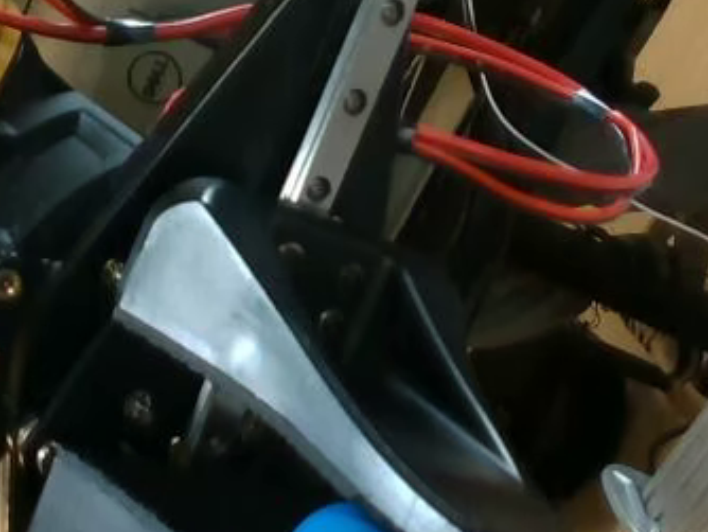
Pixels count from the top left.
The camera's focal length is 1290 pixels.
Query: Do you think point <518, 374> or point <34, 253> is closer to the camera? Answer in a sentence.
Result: Point <34, 253> is closest.
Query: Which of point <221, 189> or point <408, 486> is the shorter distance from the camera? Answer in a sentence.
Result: Point <408, 486> is closer to the camera.
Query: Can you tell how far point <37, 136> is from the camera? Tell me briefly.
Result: 23.9 cm from the camera.
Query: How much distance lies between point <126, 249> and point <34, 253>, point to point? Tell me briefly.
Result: approx 1.4 cm
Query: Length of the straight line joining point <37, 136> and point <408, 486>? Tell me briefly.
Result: About 12.1 cm.
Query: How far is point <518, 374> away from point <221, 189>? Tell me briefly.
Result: Looks like 229.3 cm.
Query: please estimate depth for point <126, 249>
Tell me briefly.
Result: Depth: 20.4 cm.
